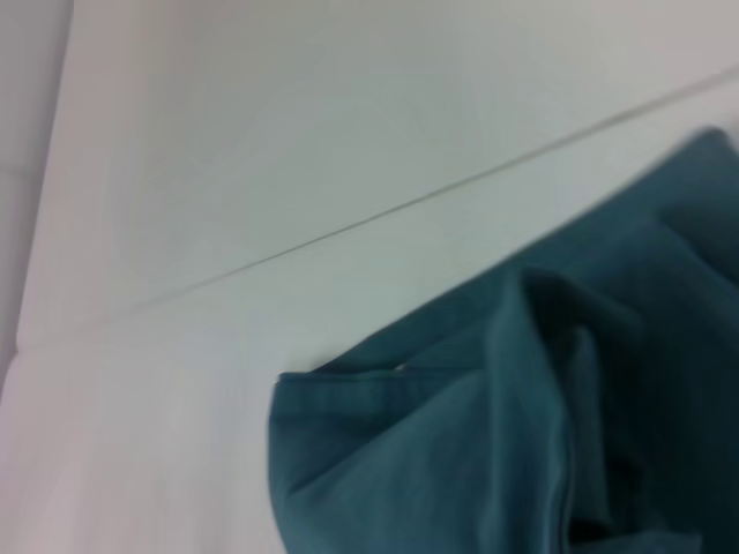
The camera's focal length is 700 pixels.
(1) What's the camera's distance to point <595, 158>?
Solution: 13.6 inches.
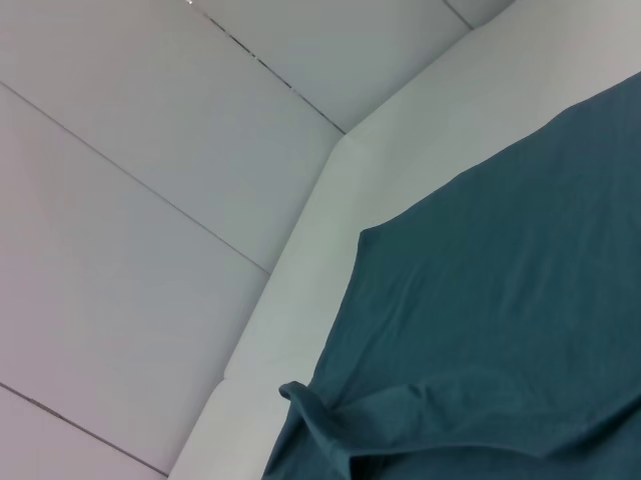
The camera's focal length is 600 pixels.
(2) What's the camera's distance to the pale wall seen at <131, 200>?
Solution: 40.8 inches.
